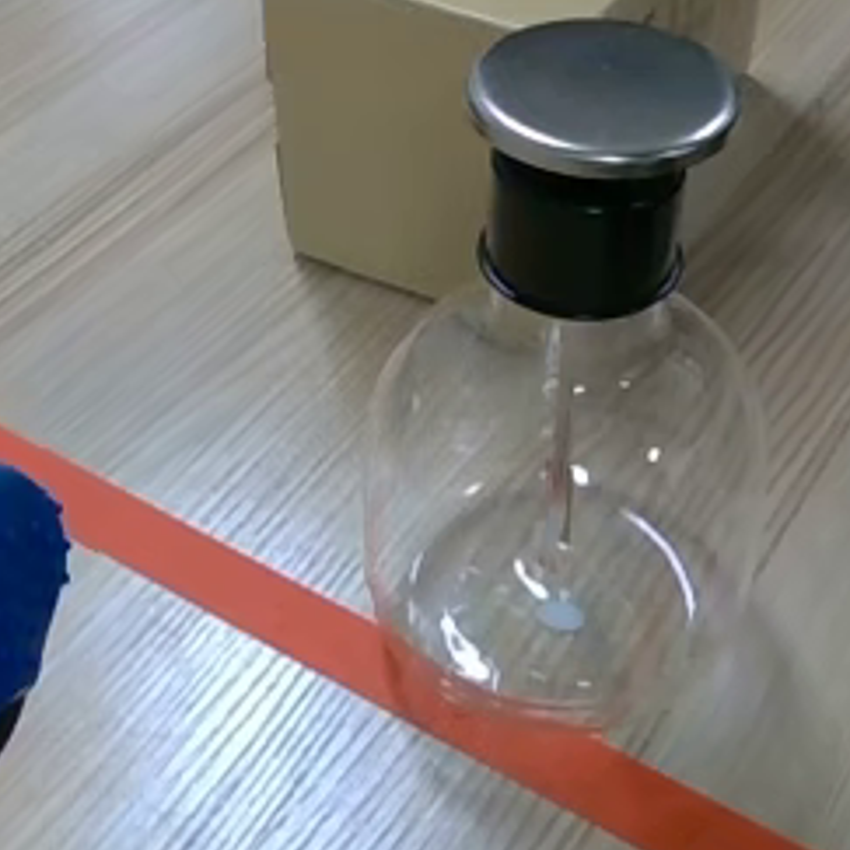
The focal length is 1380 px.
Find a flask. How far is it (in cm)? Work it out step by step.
Pixel: (564, 435)
Edge pixels: (383, 374), (743, 374)
Span in the image = 743 - 383 = 360 px
Real span ≈ 7.9 cm
Distance from the camera = focal length × real span / span in the image = 1380 × 7.9 / 360 = 30.3 cm
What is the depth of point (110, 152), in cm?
49.4
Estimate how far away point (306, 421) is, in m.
0.403
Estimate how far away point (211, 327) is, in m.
0.430
